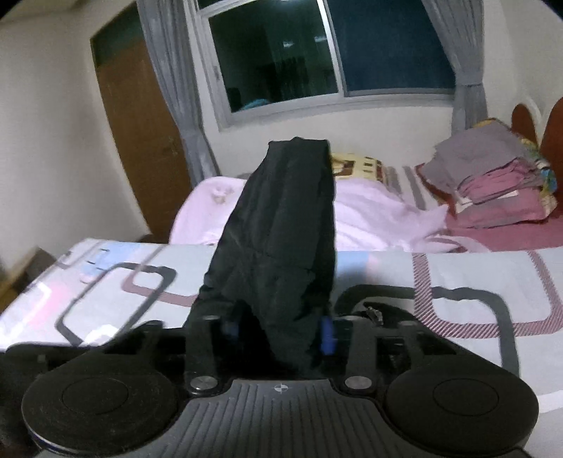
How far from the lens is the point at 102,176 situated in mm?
2028

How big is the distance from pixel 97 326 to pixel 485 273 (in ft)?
2.322

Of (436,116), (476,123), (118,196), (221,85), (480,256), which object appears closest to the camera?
(480,256)

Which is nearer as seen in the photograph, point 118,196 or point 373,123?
point 373,123

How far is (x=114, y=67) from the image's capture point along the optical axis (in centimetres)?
159.5

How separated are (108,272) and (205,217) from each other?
0.507 metres

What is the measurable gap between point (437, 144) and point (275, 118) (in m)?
1.052

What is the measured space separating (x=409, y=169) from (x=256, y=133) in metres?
1.037

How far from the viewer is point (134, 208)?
237.2 centimetres

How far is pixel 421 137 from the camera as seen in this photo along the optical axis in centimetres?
139.0

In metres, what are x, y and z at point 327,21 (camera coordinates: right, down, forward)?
(0.296, -1.364, 1.186)

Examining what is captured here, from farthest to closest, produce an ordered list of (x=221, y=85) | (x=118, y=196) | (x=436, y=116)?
(x=118, y=196)
(x=221, y=85)
(x=436, y=116)

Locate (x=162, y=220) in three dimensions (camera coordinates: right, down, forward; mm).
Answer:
(-1112, -198, 2303)

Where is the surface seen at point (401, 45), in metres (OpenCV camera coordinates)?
(0.741, -1.194, 1.142)

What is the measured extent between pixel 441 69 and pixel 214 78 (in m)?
1.532

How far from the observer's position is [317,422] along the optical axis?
1.87 inches

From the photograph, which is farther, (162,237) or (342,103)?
(162,237)

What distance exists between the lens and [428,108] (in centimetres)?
128.8

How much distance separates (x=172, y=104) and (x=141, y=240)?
147.3cm

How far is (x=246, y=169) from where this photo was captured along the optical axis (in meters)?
1.853

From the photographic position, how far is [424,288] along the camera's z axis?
34.1 cm

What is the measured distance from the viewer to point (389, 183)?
130.5cm

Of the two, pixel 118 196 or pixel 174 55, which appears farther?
pixel 118 196
